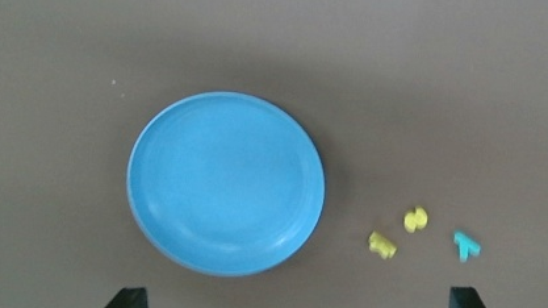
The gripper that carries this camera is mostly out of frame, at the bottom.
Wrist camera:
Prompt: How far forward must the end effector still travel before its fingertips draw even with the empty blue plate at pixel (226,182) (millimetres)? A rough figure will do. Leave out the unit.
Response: 367

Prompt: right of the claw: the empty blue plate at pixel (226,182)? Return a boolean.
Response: false

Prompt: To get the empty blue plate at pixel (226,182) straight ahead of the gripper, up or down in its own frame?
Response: down

